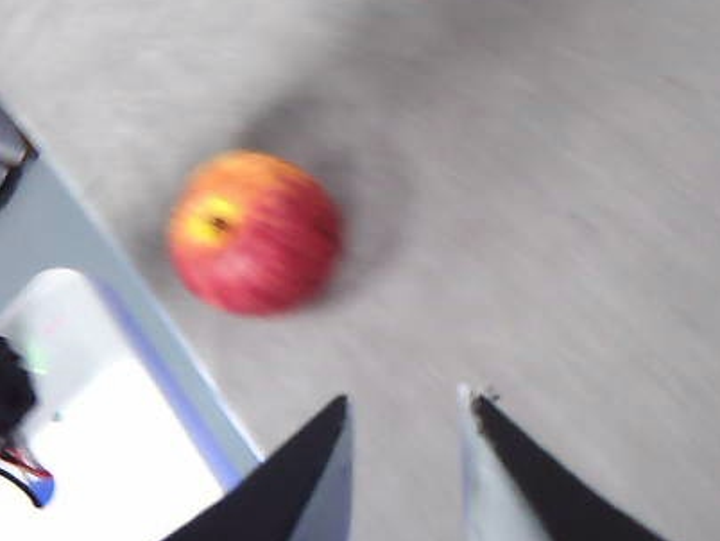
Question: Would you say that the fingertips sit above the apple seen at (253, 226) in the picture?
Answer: No.

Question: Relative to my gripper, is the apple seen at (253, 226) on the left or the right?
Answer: Left.

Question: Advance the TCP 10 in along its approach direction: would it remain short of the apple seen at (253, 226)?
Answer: No.

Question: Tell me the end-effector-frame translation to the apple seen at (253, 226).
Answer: Left by 2.6 in, then down by 1.4 in, then forward by 7.8 in.

